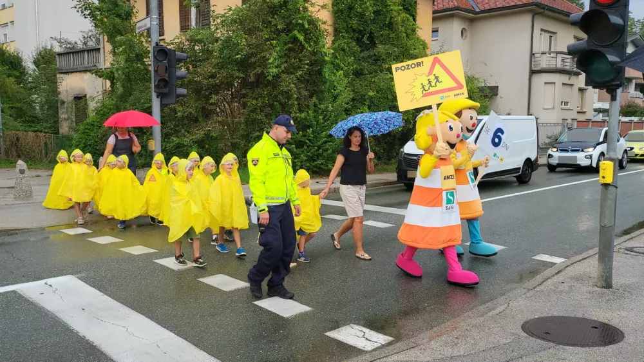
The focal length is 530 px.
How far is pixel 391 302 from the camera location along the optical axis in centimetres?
558

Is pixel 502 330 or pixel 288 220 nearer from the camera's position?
pixel 502 330

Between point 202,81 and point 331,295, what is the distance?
1284 centimetres

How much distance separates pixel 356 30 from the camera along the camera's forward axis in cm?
2084

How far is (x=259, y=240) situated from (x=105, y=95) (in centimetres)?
1609

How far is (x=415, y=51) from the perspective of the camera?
20969mm

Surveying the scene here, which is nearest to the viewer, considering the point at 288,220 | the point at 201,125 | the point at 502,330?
the point at 502,330

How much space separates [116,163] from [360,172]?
508 cm

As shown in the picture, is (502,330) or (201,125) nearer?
(502,330)

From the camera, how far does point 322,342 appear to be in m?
4.51

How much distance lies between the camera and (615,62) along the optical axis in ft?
16.9

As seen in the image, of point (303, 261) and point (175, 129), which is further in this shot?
point (175, 129)

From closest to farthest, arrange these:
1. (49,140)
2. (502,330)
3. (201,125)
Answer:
1. (502,330)
2. (201,125)
3. (49,140)

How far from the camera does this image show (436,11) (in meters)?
32.9

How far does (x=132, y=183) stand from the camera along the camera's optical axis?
9883 mm

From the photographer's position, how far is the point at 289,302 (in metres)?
5.55

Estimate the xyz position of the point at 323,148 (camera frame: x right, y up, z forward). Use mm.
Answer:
(52, 1044, 17172)

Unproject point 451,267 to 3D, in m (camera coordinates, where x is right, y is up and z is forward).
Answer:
(1.49, -1.00, 6.18)

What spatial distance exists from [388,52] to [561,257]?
47.4ft

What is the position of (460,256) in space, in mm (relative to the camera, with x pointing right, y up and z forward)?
(1944, -1056, 7523)

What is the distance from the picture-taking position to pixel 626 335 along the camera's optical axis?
446 centimetres

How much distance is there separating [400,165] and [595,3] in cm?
946

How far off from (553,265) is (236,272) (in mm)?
4169
